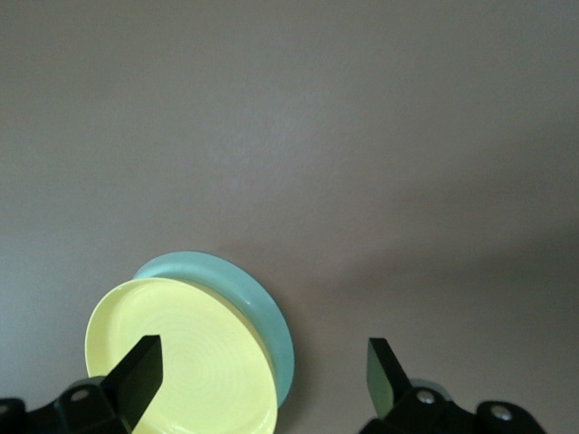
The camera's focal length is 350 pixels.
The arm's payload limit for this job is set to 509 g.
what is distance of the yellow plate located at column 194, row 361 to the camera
About 11.9 inches
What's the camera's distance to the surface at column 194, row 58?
About 10.9 inches
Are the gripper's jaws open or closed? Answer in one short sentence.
The gripper is open.
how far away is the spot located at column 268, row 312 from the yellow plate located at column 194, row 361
About 3.3 inches
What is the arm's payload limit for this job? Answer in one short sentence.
The payload limit is 509 g.
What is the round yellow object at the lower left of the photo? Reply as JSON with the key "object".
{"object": "plate"}
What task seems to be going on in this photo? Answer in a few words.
Picking up or stacking plates
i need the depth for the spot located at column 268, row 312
About 11.0 inches
